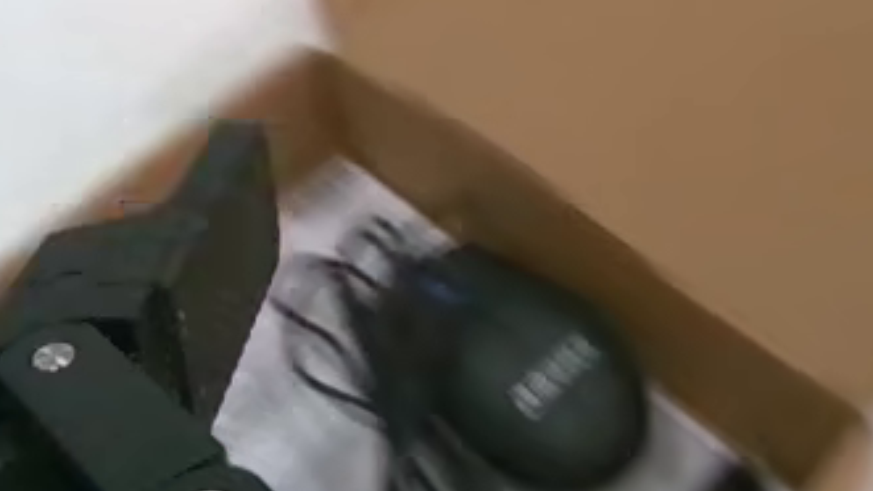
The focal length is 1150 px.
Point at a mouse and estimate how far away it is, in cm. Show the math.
Position in the image: (539, 378)
Opposite edges: (422, 285), (632, 462)
Apparent size = √((632 − 422)² + (462 − 285)²) = 275 px
Real size ≈ 8.5 cm
Distance = focal length × real size ÷ apparent size = 1150 × 8.5 ÷ 275 = 35.5 cm
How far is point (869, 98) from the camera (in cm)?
35.9
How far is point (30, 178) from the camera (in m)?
0.448
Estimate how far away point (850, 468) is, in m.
0.298
